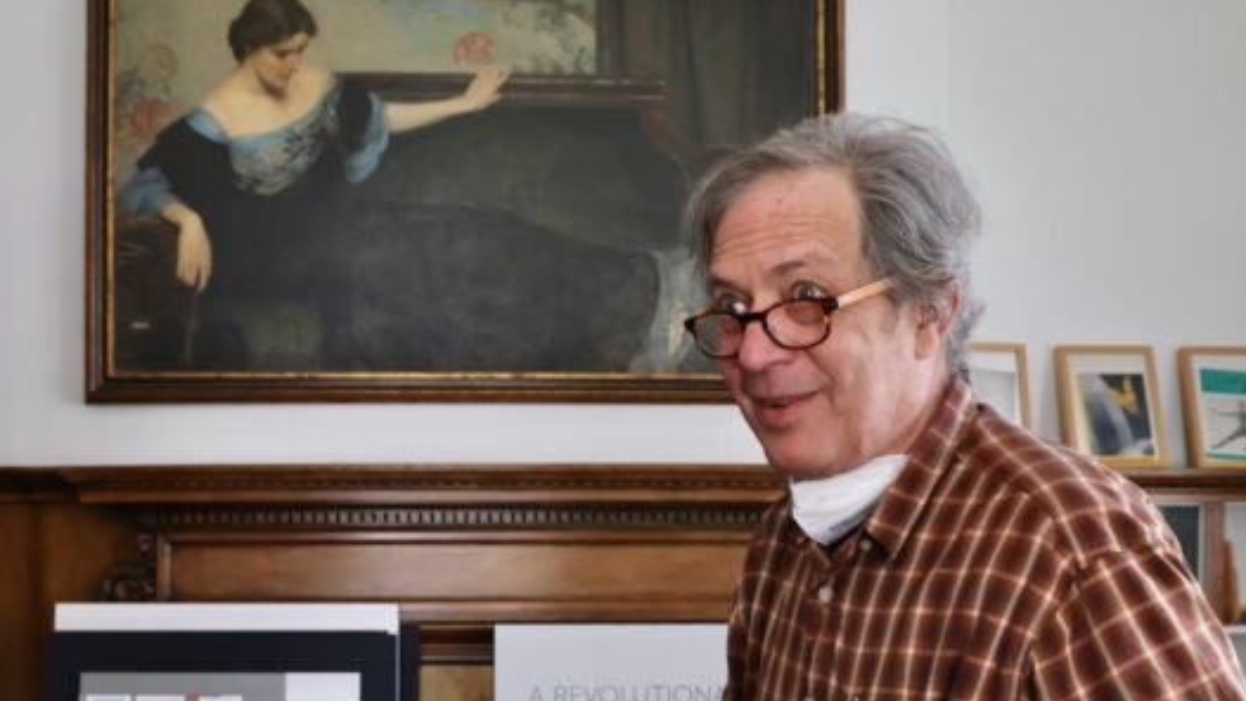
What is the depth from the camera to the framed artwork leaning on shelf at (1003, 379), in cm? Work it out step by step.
Edges: (1008, 342), (1016, 425)
Actual span parallel to the image plane: about 22.8 cm
Span in the image = sqrt((1016 - 1008)^2 + (425 - 342)^2) = 83 px
Focal length: about 1330 px
Distance = focal length * actual span / span in the image = 1330 * 22.8 / 83 = 365.3 cm
